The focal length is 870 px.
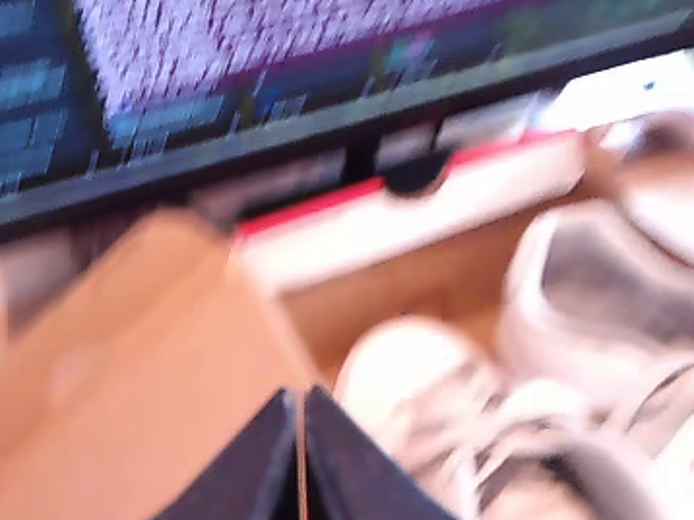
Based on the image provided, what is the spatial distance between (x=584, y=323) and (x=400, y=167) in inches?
5.03

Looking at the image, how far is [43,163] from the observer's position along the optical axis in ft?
1.485

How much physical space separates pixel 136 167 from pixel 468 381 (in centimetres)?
20.9

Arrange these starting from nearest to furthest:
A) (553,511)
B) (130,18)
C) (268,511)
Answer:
1. (268,511)
2. (553,511)
3. (130,18)

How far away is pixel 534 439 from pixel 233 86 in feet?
0.800

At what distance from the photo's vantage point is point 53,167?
45.6 centimetres

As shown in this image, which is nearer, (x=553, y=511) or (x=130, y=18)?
(x=553, y=511)

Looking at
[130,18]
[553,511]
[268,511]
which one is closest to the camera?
[268,511]

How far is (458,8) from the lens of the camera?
0.493 meters

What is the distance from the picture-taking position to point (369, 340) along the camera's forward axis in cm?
47.4

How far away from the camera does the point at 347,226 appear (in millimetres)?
465

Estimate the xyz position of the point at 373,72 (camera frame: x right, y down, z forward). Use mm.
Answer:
(15, -106, 494)

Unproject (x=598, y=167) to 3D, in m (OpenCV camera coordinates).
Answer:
(0.137, -0.051, 0.493)

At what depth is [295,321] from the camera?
478 mm

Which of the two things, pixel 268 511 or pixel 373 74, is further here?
pixel 373 74

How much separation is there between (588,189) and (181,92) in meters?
0.232

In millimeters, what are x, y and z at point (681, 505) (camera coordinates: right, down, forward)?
(120, 89, 333)

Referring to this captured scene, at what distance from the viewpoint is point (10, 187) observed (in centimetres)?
45.2

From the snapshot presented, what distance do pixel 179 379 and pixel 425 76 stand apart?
22.7cm

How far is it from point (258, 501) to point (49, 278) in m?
0.567

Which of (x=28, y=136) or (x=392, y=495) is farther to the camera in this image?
(x=28, y=136)

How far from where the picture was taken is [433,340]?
0.465 metres

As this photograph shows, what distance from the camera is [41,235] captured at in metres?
0.472
